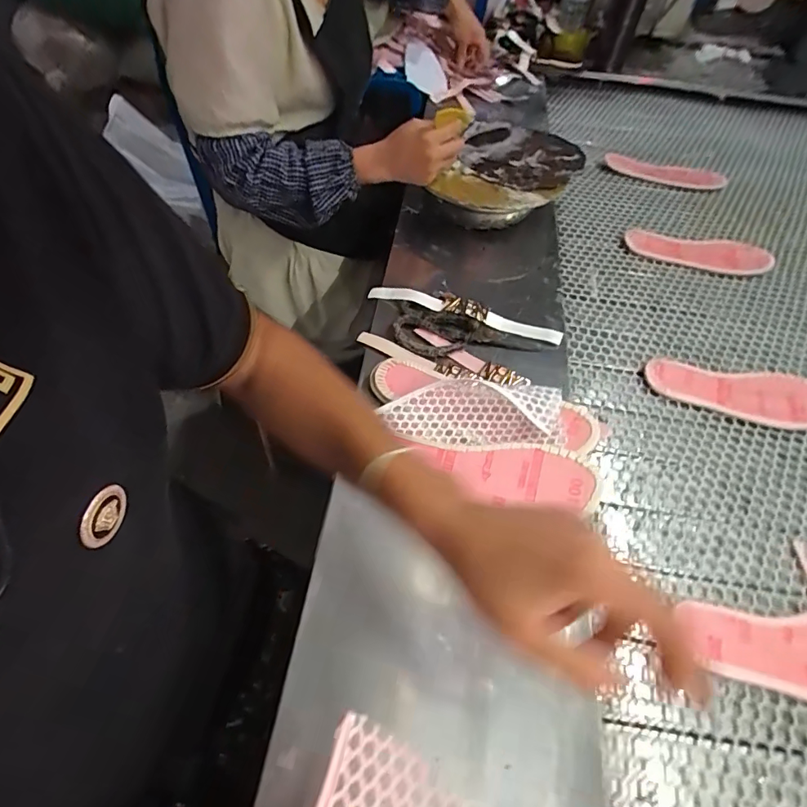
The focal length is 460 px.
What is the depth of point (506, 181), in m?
0.683
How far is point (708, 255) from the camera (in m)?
0.741
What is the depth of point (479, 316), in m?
0.593
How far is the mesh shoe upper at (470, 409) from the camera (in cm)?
48.3
